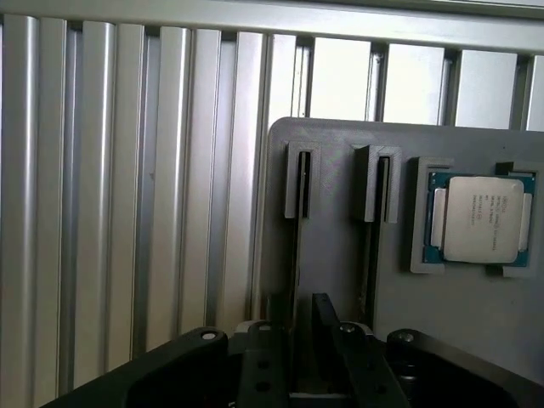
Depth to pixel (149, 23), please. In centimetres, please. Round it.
17 cm
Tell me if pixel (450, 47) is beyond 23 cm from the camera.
No
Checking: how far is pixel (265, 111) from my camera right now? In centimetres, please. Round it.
18 cm
